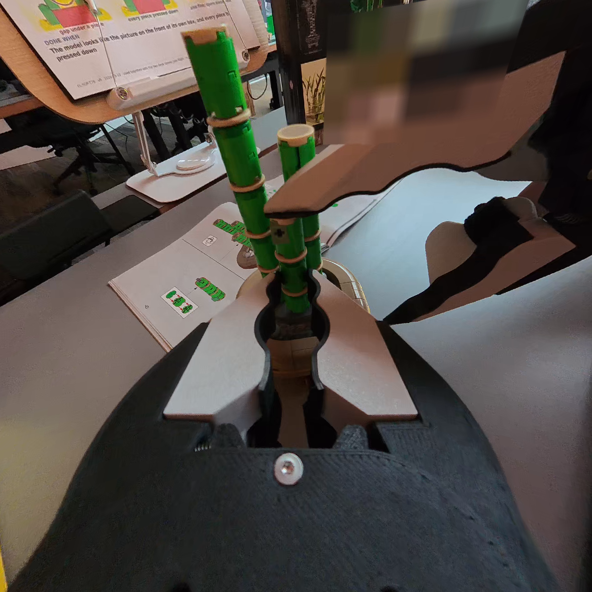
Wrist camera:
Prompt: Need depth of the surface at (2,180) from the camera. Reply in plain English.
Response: In this image, the depth of the surface at (2,180) is roughly 262.3 cm.

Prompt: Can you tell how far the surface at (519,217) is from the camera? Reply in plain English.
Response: From where the picture was taken, the surface at (519,217) is about 12.5 cm away.

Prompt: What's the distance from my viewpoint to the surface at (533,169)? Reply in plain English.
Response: The z-distance from the camera to the surface at (533,169) is 10.7 cm.

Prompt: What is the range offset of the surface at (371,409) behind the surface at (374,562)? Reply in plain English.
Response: The additional distance from the camera to the surface at (371,409), beyond the surface at (374,562), is 2.6 cm.

